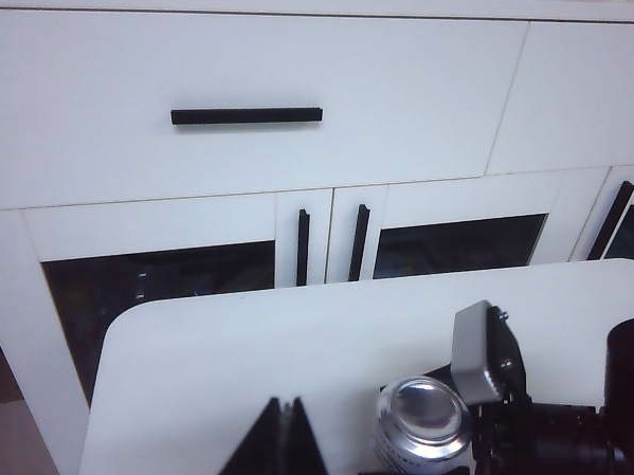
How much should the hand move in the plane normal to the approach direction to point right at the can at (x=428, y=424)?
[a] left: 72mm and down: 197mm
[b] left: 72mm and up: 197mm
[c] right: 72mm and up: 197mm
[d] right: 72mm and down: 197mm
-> [d] right: 72mm and down: 197mm
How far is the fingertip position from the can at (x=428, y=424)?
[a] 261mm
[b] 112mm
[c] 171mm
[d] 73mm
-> [a] 261mm
